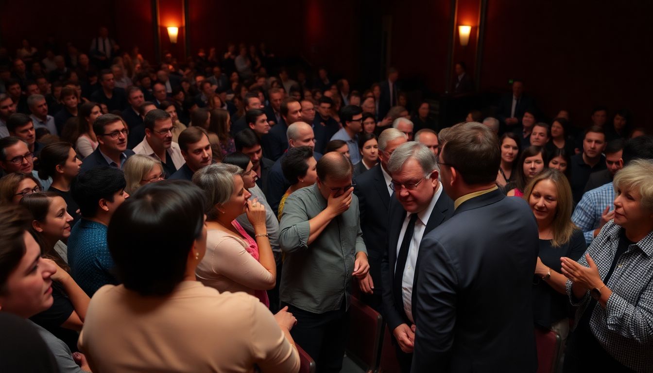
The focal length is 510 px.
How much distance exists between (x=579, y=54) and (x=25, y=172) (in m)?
8.63

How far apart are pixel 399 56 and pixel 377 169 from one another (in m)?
10.5

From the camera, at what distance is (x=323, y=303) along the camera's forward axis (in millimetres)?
2719

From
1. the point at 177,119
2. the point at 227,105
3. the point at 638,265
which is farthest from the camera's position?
the point at 227,105

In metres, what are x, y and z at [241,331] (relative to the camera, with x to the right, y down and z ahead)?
(-0.21, 0.37, 1.28)

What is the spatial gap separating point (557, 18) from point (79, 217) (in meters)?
8.74

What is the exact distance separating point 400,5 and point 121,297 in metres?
12.9

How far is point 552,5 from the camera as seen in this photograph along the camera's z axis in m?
9.18

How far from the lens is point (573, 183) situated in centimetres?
512

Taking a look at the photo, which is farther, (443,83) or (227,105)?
(443,83)

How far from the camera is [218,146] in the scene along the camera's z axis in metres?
4.68

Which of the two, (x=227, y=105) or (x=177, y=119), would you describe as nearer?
(x=177, y=119)

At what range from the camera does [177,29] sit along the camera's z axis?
15.2 metres

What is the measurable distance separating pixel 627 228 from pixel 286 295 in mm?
1748

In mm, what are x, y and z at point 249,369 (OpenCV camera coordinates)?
(-206, 490, 1358)

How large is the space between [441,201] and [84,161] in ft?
10.1

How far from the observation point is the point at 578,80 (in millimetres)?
8844

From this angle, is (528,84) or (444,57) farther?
(444,57)

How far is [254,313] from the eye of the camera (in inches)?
51.5

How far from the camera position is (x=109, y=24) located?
15.1 meters

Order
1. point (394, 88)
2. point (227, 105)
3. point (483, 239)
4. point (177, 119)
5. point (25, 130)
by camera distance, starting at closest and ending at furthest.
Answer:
point (483, 239) → point (25, 130) → point (177, 119) → point (227, 105) → point (394, 88)

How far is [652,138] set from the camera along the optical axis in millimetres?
3623

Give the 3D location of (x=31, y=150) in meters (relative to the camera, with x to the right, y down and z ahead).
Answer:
(-2.86, -0.35, 4.91)
